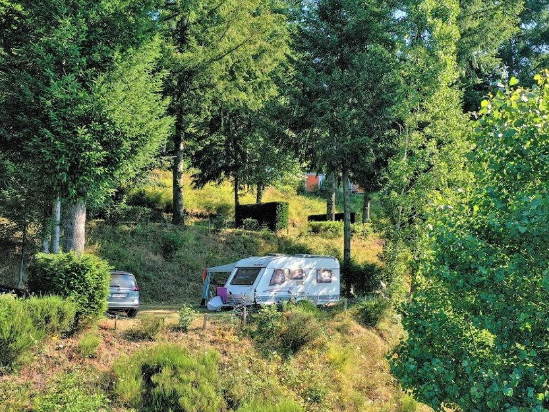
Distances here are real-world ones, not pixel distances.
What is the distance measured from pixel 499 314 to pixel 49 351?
920cm

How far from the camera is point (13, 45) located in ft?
50.5

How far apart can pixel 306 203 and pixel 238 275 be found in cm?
2579

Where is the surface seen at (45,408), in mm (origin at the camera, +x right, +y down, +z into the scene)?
(-4138, 3653, 9040)

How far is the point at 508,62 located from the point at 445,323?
28.1 metres

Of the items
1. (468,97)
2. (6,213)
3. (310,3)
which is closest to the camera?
(6,213)

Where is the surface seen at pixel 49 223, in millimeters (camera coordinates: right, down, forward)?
(-8514, 650, 18976)

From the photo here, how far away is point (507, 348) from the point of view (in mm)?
7339

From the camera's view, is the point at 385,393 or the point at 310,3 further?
the point at 310,3

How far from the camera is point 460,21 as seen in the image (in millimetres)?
23460

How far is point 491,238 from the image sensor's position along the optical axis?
7576 millimetres

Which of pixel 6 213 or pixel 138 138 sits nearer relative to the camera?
pixel 138 138

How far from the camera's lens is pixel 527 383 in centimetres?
717

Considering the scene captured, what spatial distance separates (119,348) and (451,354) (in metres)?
7.59

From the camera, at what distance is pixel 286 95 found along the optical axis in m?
22.5

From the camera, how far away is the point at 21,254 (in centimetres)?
2090

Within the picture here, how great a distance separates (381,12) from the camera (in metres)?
21.6

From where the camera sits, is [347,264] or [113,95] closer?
[113,95]

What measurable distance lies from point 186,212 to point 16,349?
2079 centimetres

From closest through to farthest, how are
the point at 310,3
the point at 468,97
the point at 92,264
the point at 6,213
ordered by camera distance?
1. the point at 92,264
2. the point at 6,213
3. the point at 310,3
4. the point at 468,97

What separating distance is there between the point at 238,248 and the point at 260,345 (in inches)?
478

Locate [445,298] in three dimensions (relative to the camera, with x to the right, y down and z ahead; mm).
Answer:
(3039, 1649, 8798)

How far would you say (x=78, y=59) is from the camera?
1347cm
